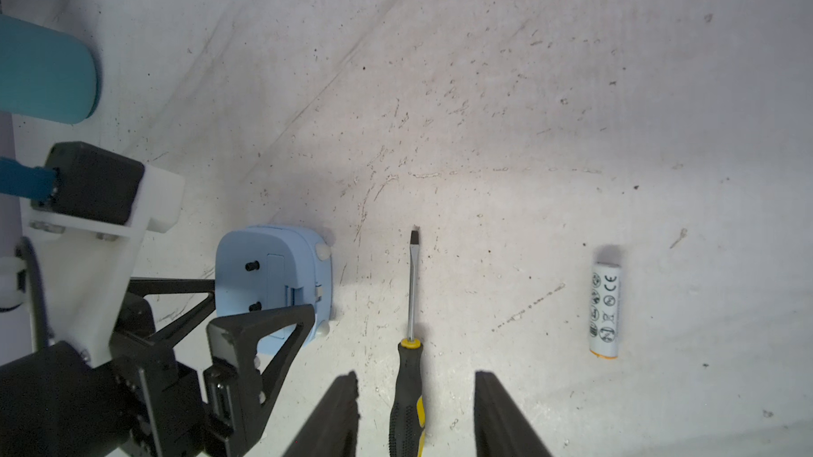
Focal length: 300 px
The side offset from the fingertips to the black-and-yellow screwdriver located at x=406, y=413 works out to 4 millimeters to the left.
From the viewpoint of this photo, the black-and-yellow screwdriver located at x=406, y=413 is 204 millimeters away.
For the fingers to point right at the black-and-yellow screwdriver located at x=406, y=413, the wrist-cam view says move down.
